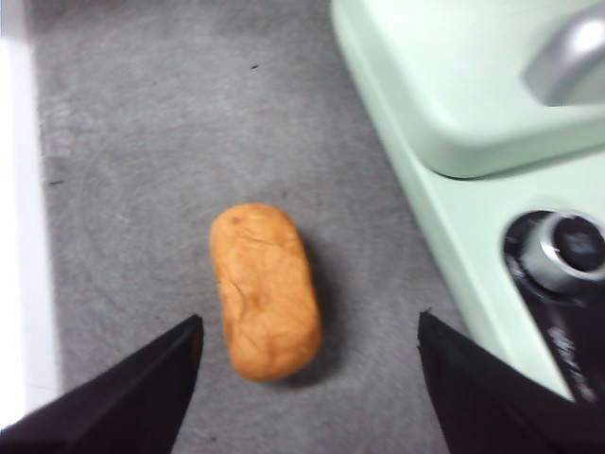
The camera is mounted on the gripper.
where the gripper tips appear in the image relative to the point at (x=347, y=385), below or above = above
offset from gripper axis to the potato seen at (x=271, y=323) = 0.019 m left, 0.042 m down
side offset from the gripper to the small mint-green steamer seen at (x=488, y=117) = 0.082 m right
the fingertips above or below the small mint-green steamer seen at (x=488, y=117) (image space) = below
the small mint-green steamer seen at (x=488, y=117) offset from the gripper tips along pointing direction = 0.099 m
